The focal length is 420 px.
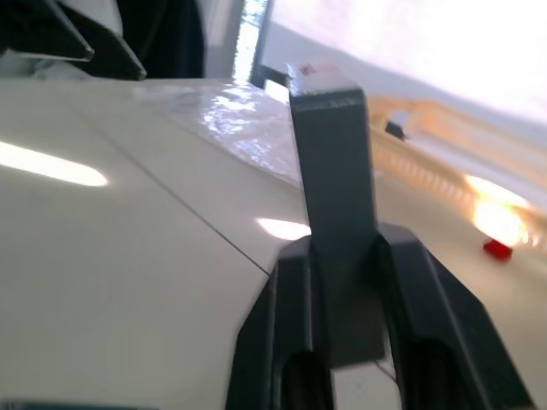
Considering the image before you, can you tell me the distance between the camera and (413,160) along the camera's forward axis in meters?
0.460

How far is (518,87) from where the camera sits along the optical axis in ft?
2.353

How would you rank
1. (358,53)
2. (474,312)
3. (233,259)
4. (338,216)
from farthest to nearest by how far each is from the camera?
(358,53), (233,259), (338,216), (474,312)

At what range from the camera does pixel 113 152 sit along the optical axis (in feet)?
1.548

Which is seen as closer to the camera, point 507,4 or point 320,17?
point 507,4

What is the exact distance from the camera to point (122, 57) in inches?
9.50

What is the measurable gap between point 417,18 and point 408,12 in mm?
25

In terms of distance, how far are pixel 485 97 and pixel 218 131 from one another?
0.514m

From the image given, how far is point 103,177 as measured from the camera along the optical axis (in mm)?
425

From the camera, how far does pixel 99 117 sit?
0.537 metres

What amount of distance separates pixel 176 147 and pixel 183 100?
0.545 ft

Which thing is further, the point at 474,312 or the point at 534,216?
the point at 534,216

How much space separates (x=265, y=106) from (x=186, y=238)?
45.7cm

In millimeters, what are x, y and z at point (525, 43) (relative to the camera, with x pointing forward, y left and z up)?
(699, -442, 285)

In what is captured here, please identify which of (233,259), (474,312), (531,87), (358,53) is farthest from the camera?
(358,53)

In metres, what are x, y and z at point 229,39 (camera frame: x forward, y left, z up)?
(1.080, 0.112, 0.424)

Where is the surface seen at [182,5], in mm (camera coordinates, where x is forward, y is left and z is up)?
(970, 210, 458)

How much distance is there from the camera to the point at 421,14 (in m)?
0.807

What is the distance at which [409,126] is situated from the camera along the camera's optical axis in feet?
2.269

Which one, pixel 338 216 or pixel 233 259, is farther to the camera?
pixel 233 259

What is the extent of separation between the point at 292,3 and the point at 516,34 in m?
0.503

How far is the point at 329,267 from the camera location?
0.092 metres

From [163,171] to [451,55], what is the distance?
2.032 ft
